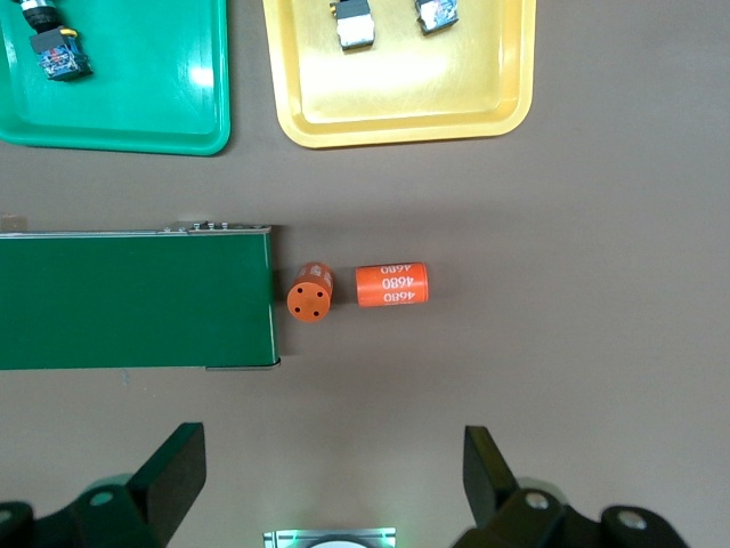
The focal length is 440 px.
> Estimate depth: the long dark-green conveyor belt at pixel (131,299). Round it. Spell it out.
Eighteen inches
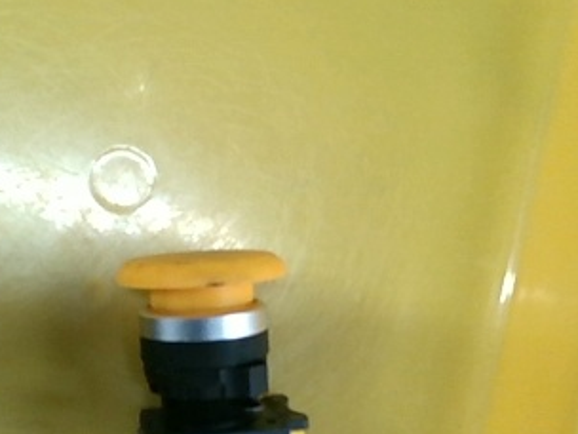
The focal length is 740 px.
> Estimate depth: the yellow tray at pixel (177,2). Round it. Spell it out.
Seven inches
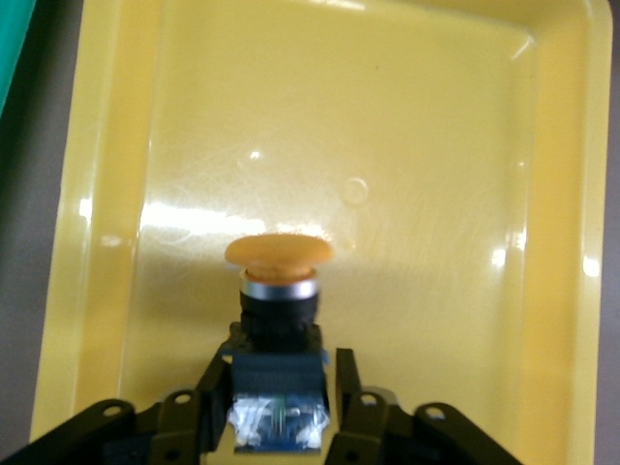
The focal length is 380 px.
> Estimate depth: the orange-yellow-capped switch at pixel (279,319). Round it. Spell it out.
Five inches
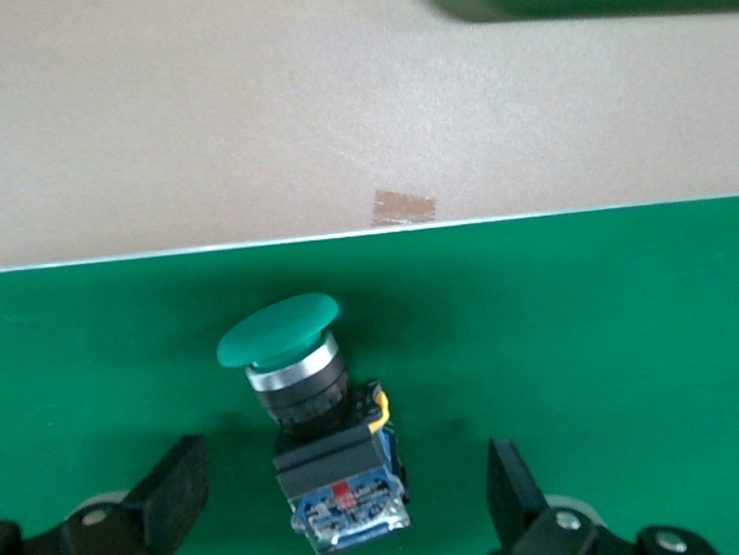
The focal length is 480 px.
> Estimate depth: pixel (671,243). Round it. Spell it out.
Six inches
